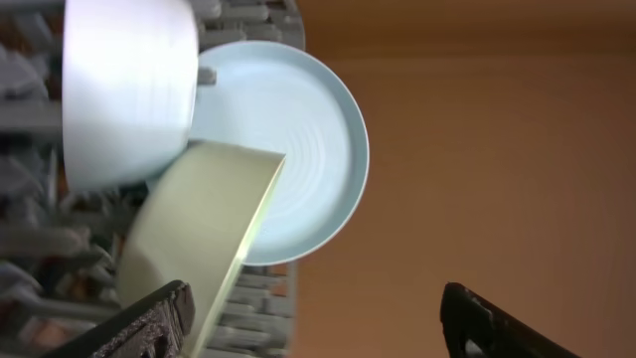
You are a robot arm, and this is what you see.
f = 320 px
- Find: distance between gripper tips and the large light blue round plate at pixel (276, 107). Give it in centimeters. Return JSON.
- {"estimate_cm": 22.6}
